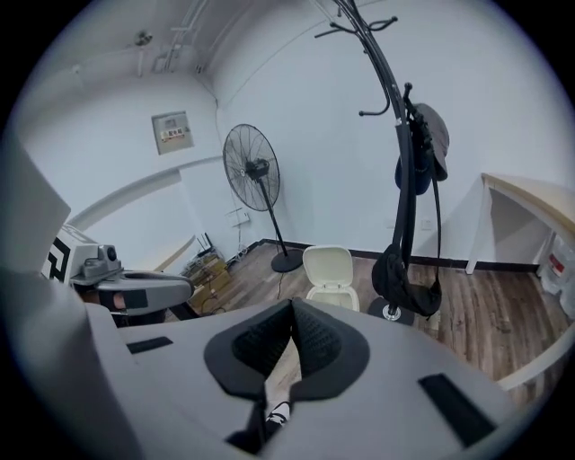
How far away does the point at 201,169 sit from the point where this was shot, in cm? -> ~165.8 cm
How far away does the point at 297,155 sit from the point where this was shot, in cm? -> ~124.7 cm
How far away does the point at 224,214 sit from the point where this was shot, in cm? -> ~197.1 cm
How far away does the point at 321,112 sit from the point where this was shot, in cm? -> ~91.0 cm
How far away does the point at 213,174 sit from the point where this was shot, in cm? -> ~177.5 cm
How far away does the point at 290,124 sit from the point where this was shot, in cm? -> ~111.9 cm
